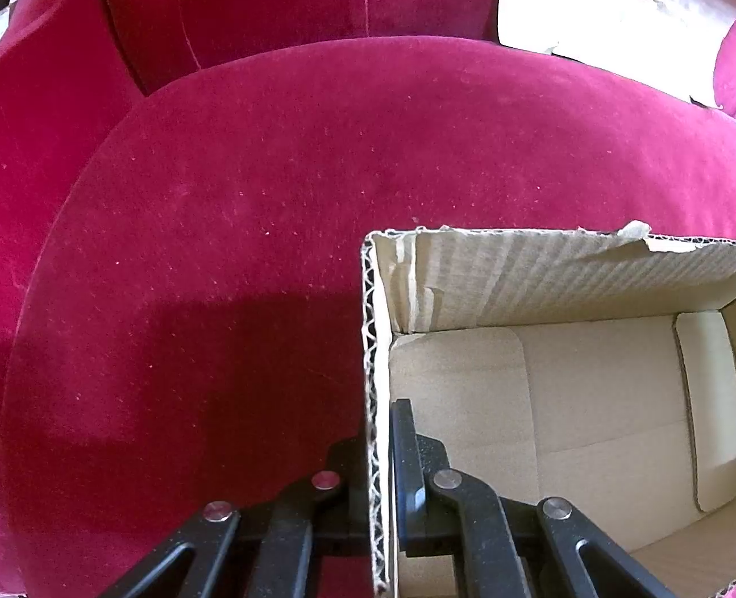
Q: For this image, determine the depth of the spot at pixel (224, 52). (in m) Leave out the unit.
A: 0.282
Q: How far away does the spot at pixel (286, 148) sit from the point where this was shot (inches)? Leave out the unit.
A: 7.6
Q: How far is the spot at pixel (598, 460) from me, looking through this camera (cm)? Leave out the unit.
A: 11.0
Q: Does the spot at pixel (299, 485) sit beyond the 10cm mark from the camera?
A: no
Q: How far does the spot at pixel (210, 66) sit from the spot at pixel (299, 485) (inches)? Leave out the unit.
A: 16.0
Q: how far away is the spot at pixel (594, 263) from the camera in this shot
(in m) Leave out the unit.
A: 0.091
